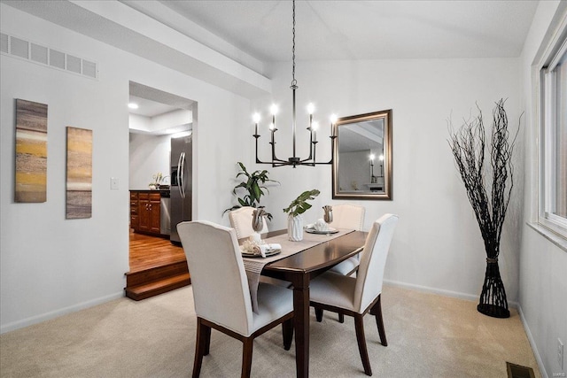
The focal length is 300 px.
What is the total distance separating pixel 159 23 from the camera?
116 inches

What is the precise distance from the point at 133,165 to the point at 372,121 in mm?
6070

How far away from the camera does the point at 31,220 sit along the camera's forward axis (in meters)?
2.56

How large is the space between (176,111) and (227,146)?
240cm

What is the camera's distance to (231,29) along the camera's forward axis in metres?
3.52

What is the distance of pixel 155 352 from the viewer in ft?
6.97

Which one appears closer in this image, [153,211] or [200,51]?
[200,51]

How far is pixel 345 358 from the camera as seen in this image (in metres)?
2.04

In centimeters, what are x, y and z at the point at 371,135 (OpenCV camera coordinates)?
(109, -66, 370)

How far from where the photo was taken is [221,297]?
5.44ft

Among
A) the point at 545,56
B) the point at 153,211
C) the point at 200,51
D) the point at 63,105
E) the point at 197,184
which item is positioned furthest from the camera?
the point at 153,211

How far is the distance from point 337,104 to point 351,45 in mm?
756

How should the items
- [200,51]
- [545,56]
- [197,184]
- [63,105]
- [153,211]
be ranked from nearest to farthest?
[545,56], [63,105], [200,51], [197,184], [153,211]

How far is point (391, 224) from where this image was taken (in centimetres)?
200

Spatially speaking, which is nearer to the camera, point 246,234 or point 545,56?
point 545,56

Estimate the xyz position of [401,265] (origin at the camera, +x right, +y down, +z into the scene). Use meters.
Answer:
(1.39, 0.90, 3.52)

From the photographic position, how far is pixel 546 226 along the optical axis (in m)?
2.08

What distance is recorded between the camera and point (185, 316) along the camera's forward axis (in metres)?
2.72

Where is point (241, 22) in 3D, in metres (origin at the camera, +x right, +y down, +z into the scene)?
(-0.47, -1.85, 3.33)

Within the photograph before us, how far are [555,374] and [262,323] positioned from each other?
1606mm

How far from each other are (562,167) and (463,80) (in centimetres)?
153

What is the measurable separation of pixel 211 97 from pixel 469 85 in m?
3.14

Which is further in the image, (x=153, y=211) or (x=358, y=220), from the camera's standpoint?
(x=153, y=211)
